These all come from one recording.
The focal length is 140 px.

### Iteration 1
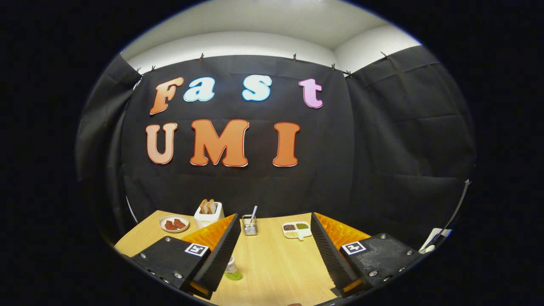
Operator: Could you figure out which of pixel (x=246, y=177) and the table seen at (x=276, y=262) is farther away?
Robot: Pixel (x=246, y=177)
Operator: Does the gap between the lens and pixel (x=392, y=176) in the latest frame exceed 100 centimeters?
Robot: No

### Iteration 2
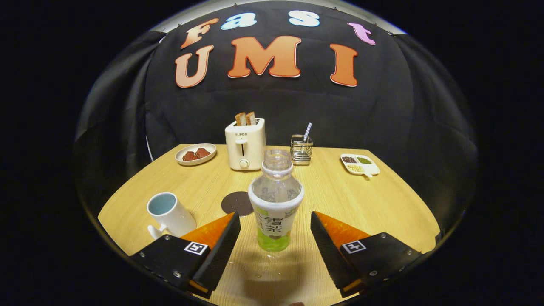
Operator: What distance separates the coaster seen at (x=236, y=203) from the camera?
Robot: About 32.6 centimeters
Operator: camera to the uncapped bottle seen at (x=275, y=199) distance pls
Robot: About 12.6 centimeters
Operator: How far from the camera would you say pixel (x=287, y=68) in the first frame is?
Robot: About 87.8 centimeters

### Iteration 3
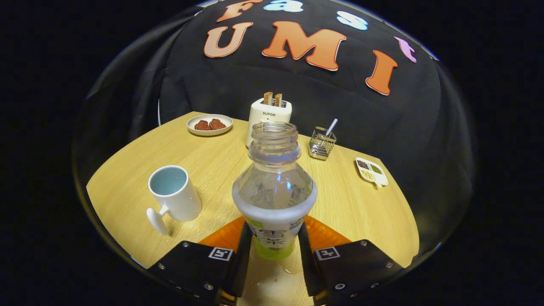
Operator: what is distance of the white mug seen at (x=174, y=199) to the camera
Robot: About 17.4 centimeters

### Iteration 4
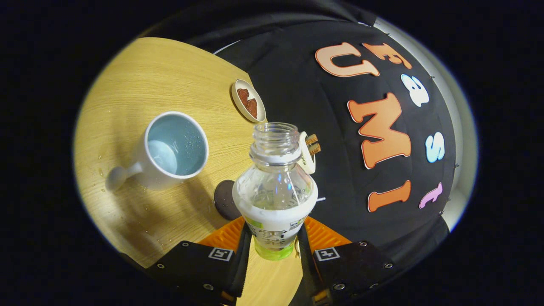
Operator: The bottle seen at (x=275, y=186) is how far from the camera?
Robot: About 8.4 centimeters
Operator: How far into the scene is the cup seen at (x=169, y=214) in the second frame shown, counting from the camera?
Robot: About 18.2 centimeters
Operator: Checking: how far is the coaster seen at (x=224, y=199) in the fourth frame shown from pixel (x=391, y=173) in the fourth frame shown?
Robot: About 75.9 centimeters
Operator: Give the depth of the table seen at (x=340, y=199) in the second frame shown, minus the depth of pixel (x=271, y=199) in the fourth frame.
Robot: 25.4 centimeters
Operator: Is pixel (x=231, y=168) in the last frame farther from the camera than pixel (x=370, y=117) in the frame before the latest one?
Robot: No
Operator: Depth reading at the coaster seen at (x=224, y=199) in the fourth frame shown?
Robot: About 28.3 centimeters
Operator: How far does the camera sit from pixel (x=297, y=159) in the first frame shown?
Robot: About 88.0 centimeters
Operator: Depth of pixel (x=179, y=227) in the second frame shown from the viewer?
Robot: About 19.9 centimeters
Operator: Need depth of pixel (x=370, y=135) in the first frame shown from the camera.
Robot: About 84.4 centimeters
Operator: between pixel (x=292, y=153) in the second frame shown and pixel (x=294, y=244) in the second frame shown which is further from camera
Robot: Pixel (x=292, y=153) in the second frame shown
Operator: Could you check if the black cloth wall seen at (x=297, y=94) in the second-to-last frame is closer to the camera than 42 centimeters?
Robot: No
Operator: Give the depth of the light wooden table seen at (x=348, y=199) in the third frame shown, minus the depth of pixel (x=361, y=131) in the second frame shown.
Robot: -30.2 centimeters
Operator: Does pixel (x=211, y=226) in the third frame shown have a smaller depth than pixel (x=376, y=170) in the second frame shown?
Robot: Yes
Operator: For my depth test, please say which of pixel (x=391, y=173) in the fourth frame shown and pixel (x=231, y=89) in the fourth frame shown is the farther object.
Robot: Pixel (x=391, y=173) in the fourth frame shown
